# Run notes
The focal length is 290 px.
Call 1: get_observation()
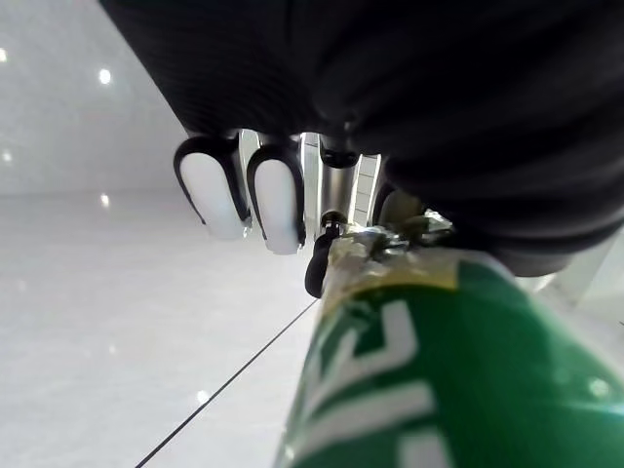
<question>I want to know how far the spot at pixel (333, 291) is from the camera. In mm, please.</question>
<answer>83</answer>
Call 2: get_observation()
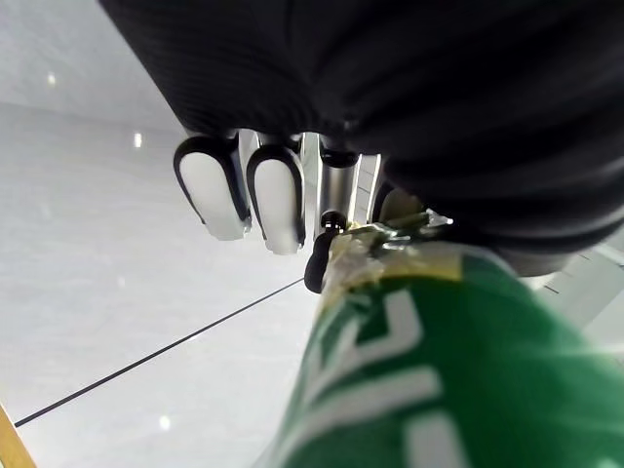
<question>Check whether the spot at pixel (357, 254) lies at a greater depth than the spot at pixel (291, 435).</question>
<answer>Yes</answer>
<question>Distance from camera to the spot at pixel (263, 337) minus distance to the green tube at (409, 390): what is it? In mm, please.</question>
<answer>502</answer>
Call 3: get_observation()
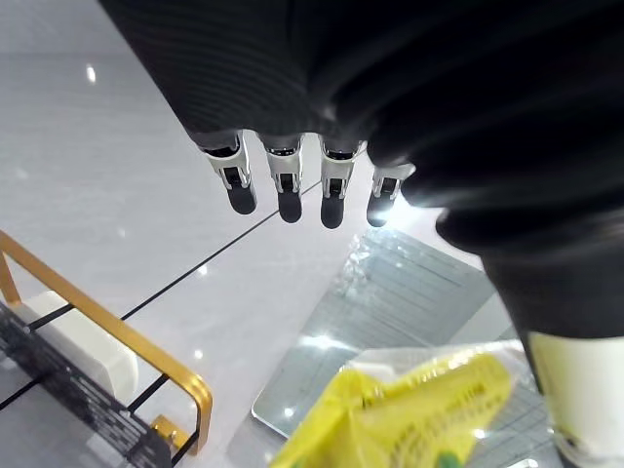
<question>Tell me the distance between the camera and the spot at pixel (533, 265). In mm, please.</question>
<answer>70</answer>
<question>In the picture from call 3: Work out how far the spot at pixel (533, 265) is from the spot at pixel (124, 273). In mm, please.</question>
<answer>515</answer>
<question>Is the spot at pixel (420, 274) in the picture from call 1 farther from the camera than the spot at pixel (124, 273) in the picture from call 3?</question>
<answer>No</answer>
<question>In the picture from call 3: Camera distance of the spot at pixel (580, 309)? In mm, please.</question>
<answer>73</answer>
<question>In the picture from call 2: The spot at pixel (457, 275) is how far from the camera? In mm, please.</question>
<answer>71</answer>
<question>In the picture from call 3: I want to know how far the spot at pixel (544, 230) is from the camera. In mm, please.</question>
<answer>64</answer>
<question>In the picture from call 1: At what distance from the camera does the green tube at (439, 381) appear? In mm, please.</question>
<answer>55</answer>
